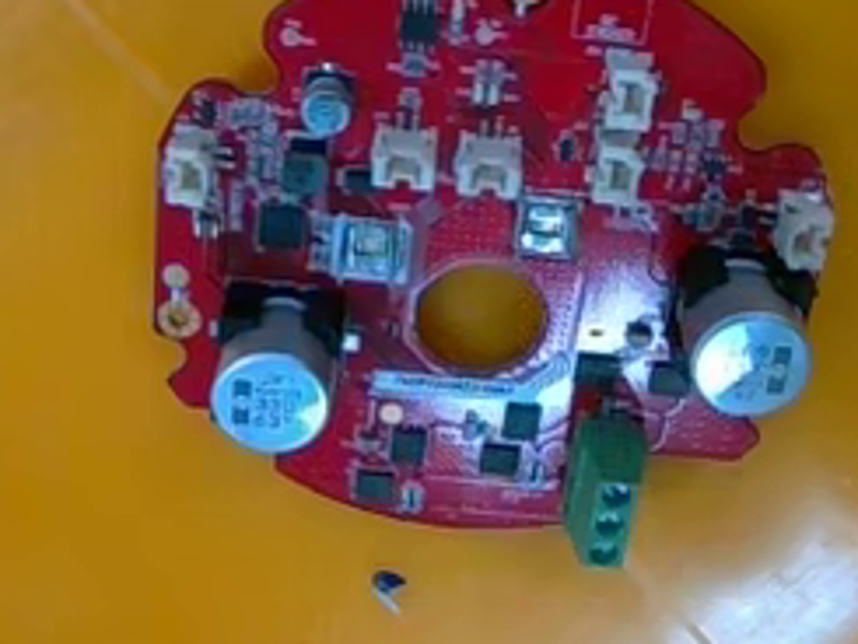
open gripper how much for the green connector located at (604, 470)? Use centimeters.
1.1 cm, roughly.
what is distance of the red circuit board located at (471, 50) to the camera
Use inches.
The camera is 7.0 in from the red circuit board located at (471, 50).
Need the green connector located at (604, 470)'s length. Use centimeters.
2.1 cm end to end.
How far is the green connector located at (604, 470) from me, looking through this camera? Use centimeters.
Looks like 19.0 cm.
